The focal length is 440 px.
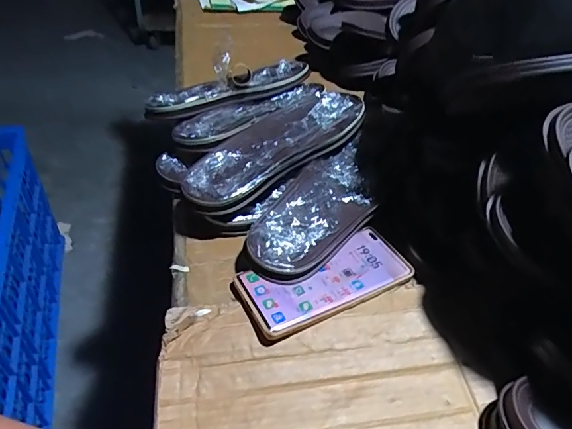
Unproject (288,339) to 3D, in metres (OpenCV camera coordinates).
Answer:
(0.002, 0.109, 0.386)

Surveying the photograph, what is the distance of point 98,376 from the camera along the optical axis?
116.5 centimetres

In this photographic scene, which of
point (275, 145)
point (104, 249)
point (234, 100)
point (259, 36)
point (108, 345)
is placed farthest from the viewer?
point (104, 249)

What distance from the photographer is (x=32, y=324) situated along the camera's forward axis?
107.7 cm

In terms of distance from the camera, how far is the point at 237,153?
49.6 centimetres

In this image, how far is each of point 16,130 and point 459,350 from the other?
1.250 m

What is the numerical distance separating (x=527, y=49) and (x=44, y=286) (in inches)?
50.49

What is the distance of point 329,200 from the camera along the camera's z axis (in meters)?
0.470

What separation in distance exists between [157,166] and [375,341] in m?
0.307

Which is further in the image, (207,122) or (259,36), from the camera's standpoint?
(259,36)

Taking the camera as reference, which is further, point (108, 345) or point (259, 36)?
point (108, 345)

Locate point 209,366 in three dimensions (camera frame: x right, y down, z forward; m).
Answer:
(-0.064, 0.126, 0.368)

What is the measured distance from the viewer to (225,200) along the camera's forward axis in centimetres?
44.1

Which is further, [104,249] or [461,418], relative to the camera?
[104,249]

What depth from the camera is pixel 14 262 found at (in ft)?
3.322

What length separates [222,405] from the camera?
13.78 inches

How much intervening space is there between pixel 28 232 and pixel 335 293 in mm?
1039

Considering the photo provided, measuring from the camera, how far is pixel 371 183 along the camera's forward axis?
0.504m

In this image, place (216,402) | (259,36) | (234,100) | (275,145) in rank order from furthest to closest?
(259,36), (234,100), (275,145), (216,402)

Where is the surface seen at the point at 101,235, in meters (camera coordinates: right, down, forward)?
(-0.625, 0.071, 1.501)

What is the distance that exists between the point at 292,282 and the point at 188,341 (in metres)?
0.105

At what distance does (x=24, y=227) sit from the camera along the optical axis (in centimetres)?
112.8

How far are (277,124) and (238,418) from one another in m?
0.342
